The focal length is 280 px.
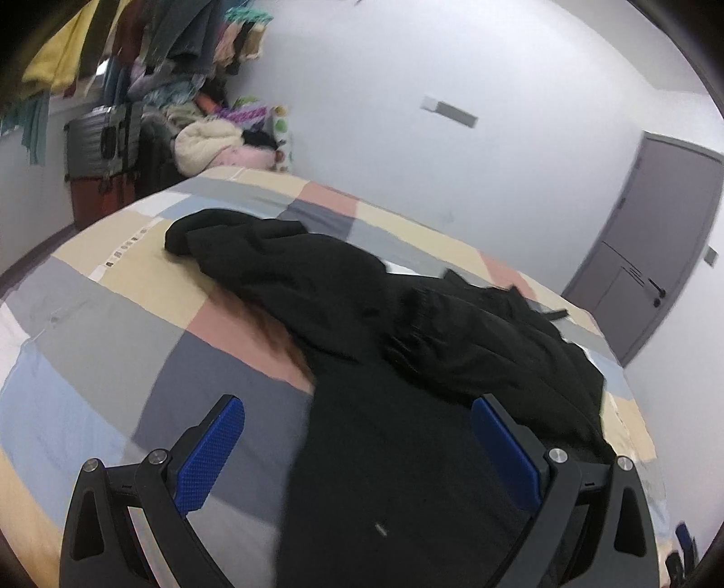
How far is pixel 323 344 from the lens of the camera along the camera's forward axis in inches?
12.18

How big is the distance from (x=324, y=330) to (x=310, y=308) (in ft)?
0.10

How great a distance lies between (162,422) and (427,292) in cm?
34.9

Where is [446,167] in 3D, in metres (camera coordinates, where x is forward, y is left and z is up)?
(1.507, -0.556, 0.934)

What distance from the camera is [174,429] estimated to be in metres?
0.22

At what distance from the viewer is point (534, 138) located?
1223 mm

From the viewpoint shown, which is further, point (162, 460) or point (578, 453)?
point (578, 453)

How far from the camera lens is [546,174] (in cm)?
133.7

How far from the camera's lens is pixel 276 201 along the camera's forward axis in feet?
2.31

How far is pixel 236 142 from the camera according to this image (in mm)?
1290

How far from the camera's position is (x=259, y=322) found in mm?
365

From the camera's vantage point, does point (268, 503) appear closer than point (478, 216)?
Yes

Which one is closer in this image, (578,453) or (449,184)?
(578,453)

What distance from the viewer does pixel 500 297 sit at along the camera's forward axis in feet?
1.73

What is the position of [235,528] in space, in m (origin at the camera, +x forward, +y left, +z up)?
(0.175, 0.108, -0.188)

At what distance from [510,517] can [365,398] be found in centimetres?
21.1

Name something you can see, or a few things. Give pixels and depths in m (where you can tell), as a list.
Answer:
- large black padded jacket (407, 407): 0.291 m
- sleeve (253, 253): 0.345 m
- suitcase (99, 140)

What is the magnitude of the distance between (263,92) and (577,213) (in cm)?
231.6
